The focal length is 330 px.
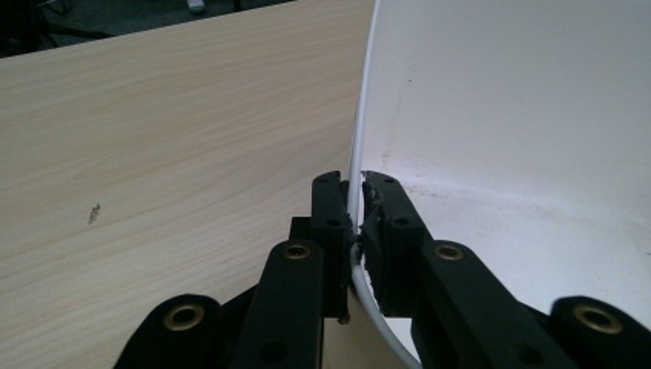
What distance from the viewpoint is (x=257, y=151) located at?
0.28 metres

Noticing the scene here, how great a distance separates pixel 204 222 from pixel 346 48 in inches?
9.89

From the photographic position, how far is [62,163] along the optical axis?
25.7 centimetres

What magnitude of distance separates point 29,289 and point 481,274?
0.841 ft

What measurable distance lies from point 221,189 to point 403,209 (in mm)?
196

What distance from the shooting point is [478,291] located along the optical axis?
6.1 centimetres

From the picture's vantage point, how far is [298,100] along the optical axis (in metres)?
0.32

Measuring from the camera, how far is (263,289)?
0.205 feet

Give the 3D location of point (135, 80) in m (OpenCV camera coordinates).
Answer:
(-0.182, -0.100, 0.318)

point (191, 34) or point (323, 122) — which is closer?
point (323, 122)

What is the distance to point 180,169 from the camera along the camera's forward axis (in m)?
0.26

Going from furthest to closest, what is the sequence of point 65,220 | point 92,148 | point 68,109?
point 68,109 → point 92,148 → point 65,220

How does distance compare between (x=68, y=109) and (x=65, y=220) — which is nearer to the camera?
(x=65, y=220)

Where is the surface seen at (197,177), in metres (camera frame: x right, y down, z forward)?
(-0.100, -0.006, 0.259)

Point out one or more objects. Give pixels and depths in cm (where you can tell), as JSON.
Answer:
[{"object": "table", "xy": [169, 139], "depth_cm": 27.9}, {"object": "bin", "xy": [353, 191]}]

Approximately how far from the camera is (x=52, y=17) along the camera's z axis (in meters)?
1.46

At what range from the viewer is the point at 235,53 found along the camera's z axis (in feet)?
1.17

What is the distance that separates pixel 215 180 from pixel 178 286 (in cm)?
8.3
